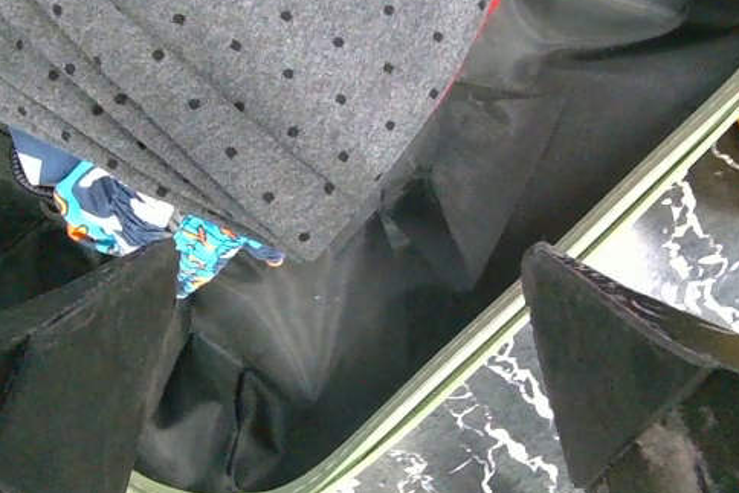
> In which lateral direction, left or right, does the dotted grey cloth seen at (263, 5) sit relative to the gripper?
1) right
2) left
2
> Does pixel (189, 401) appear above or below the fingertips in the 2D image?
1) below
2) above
1
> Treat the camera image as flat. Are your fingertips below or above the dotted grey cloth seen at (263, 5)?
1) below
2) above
1
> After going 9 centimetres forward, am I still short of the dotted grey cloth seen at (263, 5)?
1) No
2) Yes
2
